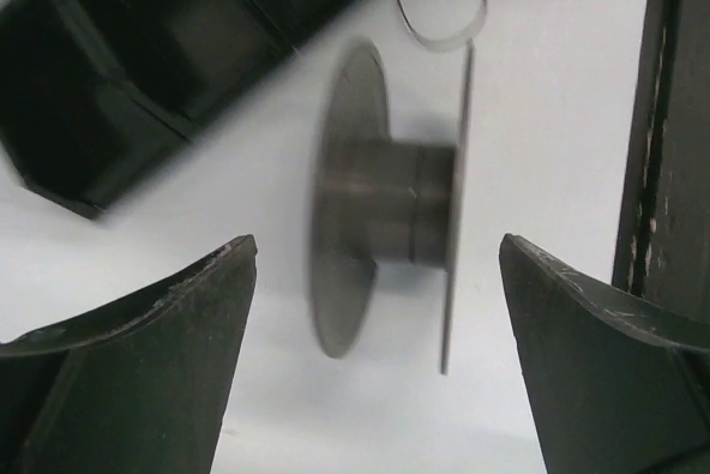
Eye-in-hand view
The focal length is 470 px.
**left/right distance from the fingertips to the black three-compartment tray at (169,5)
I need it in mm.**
left by 198 millimeters

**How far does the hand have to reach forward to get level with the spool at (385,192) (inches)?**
3.6 inches

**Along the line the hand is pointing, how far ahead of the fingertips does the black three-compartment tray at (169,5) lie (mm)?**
332 millimeters

